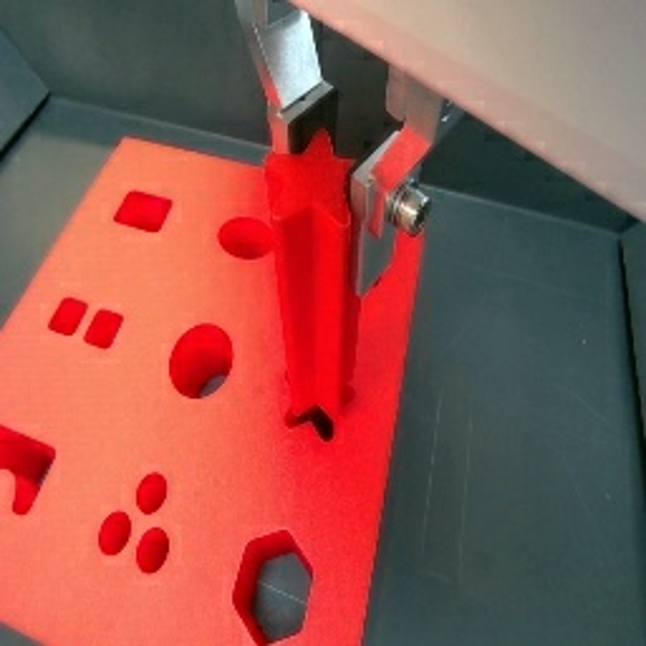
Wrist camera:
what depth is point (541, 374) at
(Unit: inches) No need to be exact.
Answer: That's 10 in.
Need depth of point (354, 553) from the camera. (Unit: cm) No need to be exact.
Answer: Roughly 18 cm from the viewpoint.
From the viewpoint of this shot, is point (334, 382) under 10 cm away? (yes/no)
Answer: no
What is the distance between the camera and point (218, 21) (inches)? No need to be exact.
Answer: Roughly 12 in from the viewpoint.
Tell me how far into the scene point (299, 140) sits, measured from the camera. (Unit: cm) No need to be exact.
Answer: The depth is 13 cm.
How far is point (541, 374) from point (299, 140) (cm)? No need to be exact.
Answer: I'd say 22 cm.
